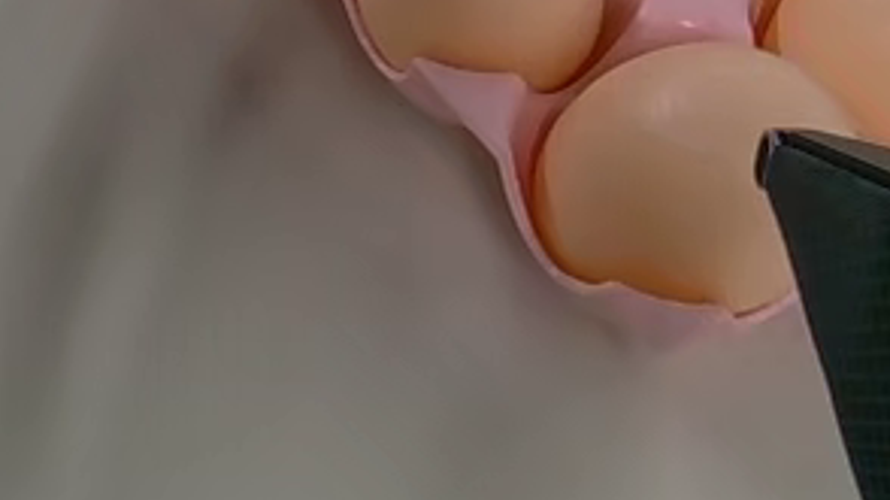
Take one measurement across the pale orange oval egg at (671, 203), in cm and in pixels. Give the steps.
Actual size ≈ 3.6 cm
Edges: (639, 288), (732, 48)
Apparent size = √((732 - 639)² + (288 - 48)²) = 257 px
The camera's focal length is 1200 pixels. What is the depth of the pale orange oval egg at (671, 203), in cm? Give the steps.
Distance from the camera = focal length · actual size / apparent size = 1200 · 3.6 / 257 = 16.8 cm
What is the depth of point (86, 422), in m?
0.18
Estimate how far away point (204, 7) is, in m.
0.25
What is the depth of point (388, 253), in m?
0.20
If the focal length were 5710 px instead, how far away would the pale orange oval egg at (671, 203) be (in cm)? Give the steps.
Distance from the camera = focal length · actual size / apparent size = 5710 · 3.6 / 257 = 80.0 cm
